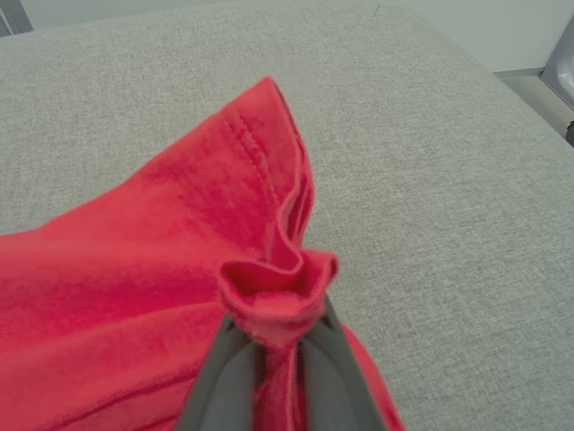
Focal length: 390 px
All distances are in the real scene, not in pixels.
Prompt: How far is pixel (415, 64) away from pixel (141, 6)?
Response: Around 18.8 in.

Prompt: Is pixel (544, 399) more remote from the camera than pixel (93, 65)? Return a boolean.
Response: False

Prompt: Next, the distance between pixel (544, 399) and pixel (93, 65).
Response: Around 12.5 in.

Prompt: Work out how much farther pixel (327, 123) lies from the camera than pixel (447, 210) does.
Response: Around 1.4 in.

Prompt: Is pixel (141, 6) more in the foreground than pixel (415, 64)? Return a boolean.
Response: False

